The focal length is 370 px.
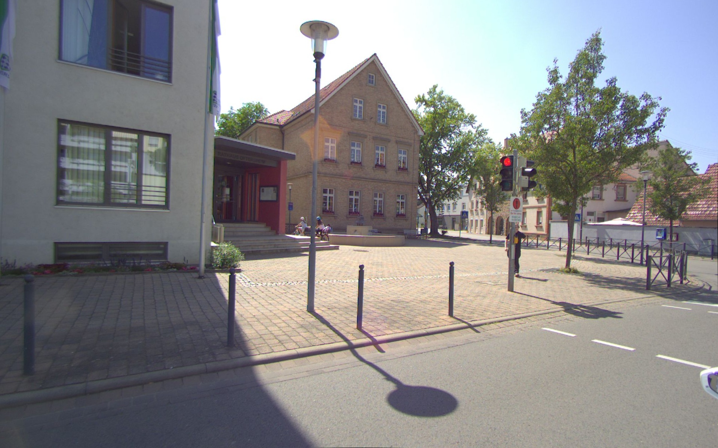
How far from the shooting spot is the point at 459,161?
39.8 m

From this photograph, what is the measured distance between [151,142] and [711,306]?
13602 mm

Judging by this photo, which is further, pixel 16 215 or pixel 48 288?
pixel 16 215

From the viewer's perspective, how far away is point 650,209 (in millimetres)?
29267

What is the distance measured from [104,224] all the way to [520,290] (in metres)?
10.2

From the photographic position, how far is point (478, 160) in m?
37.7

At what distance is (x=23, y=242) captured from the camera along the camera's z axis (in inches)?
328

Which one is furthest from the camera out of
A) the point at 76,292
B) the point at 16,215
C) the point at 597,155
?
the point at 597,155

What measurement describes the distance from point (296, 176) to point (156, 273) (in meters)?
24.2

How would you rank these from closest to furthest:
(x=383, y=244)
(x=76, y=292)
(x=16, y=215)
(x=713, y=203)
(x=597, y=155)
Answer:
(x=76, y=292), (x=16, y=215), (x=597, y=155), (x=383, y=244), (x=713, y=203)

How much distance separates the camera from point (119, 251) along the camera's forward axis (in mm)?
9670

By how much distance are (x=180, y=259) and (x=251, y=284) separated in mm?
3388

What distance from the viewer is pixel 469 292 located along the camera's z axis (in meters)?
8.00

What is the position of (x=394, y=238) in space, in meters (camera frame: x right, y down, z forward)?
(2.04, 0.68, 23.18)

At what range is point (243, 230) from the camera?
16.6 m

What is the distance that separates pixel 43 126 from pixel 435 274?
1026cm

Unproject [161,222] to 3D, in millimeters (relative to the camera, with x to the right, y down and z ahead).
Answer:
(-5318, -112, 9790)

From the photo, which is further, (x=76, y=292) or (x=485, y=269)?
(x=485, y=269)

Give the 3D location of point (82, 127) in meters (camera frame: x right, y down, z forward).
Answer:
(-6.98, -2.38, 9.19)

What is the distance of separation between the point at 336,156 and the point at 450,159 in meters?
14.6

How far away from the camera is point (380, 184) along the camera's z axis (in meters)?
33.4

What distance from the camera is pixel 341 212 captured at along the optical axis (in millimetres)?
31400

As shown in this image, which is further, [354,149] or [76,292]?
[354,149]
